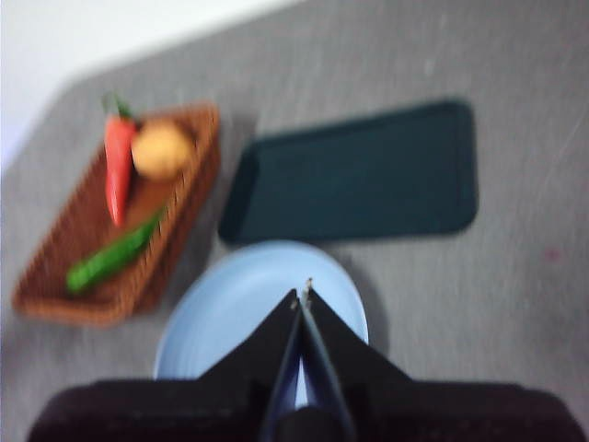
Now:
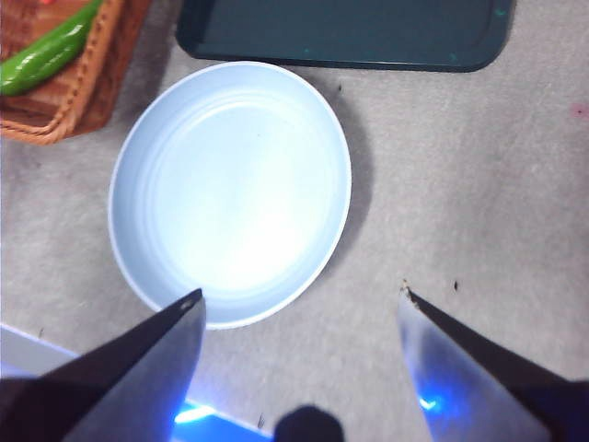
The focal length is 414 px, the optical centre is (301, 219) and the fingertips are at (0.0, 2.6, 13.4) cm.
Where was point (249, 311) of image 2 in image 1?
out of view
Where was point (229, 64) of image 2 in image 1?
[260, 245]
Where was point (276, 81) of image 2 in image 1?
[298, 254]
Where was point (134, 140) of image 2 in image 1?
[181, 312]
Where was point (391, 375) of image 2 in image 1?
out of view
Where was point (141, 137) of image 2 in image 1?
[187, 309]
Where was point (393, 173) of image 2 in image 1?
[405, 321]
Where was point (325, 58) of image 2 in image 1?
[336, 235]
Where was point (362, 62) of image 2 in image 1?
[366, 235]
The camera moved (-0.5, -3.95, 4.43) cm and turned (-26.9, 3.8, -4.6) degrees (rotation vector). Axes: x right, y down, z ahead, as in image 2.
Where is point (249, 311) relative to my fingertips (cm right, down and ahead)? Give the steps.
Match in image 1: out of view, so can't triangulate
Depth ≈ 28.6 cm
Right of the camera = (x − centre x) × depth / focal length = (249 − 301) × 28.6 / 414 = -3.6 cm
Down from the camera = (y − centre y) × depth / focal length = (311 − 219) × 28.6 / 414 = 6.4 cm
From the fingertips = (right, down, depth) − fingertips = (-3.6, 6.4, 28.6) − (0.0, 2.6, 13.4) = (-3.6, 3.8, 15.2) cm
Would closing now pinch that exact spot? no
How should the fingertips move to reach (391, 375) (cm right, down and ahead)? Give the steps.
Match in image 1: out of view, so can't triangulate
Depth ≈ 27.1 cm
Right of the camera = (x − centre x) × depth / focal length = (391 − 301) × 27.1 / 414 = 5.9 cm
Down from the camera = (y − centre y) × depth / focal length = (375 − 219) × 27.1 / 414 = 10.2 cm
From the fingertips = (right, down, depth) − fingertips = (5.9, 10.2, 27.1) − (0.0, 2.6, 13.4) = (5.9, 7.6, 13.7) cm
Would closing now pinch that exact spot? no
